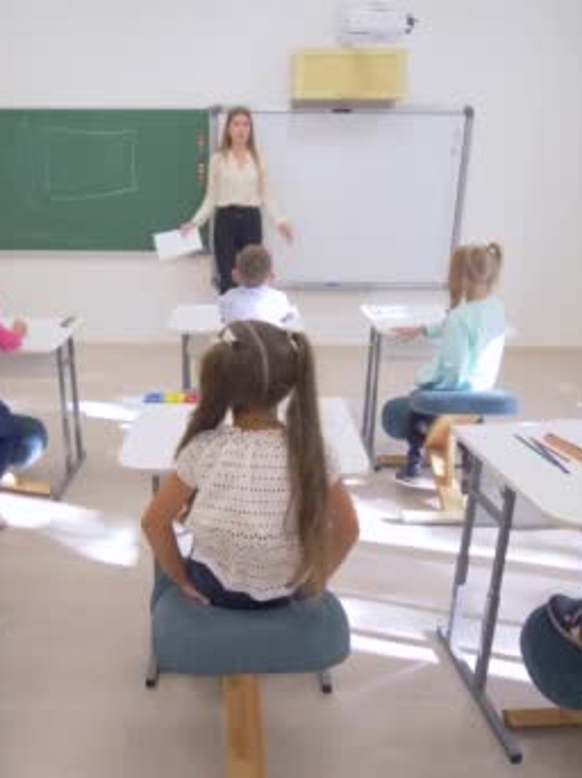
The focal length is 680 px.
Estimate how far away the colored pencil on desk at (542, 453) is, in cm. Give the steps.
Edges: (515, 433), (570, 472)
Actual span ~ 16.7 cm
Apparent span = sqrt((570 - 515)**2 + (472 - 433)**2) = 67 px
Distance = focal length * actual span / apparent span = 680 * 16.7 / 67 = 169.5 cm
